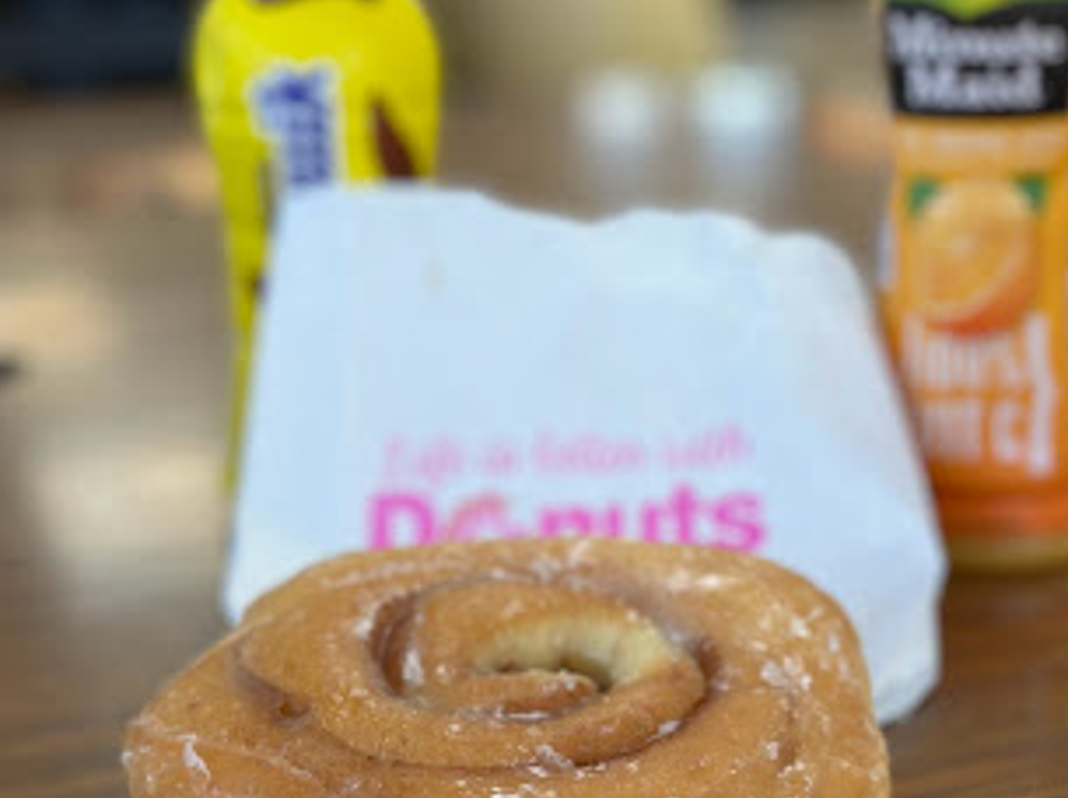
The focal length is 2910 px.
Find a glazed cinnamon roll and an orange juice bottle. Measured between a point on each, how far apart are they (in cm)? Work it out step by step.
Glazed cinnamon roll: at (519, 764), depth ≈ 52.8 cm
Orange juice bottle: at (992, 180), depth ≈ 66.8 cm
Gap in the image plane ≈ 15.6 cm
Depth gap = 66.8 − 52.8 = 14.0 cm
Distance = √(gap in the image plane² + depth gap²) = √(15.6² + 14.0²) = 21.0 cm
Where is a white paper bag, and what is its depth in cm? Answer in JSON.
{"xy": [583, 404], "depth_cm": 66.4}
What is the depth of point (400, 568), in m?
0.592
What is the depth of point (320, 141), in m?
0.694
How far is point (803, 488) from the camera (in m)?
0.645
